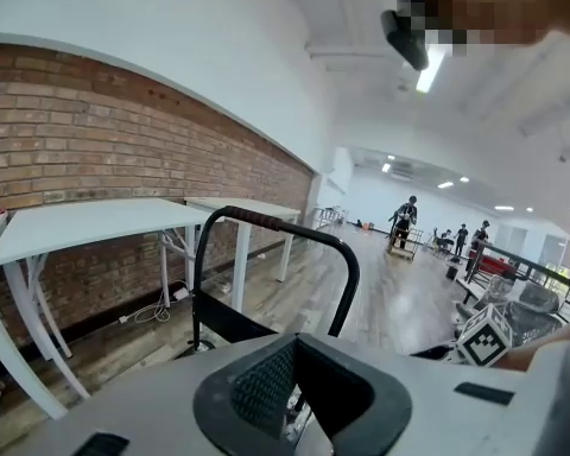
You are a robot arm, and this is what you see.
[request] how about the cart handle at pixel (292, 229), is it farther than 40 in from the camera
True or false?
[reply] False
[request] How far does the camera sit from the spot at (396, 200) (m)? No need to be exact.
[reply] Roughly 4.68 m
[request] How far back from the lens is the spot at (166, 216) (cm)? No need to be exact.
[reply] Roughly 63 cm
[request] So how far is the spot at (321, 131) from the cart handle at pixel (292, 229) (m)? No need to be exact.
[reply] Roughly 2.96 m
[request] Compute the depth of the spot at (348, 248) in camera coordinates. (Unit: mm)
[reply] Roughly 410 mm
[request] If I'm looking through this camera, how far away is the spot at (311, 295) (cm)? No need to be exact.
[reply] Roughly 165 cm
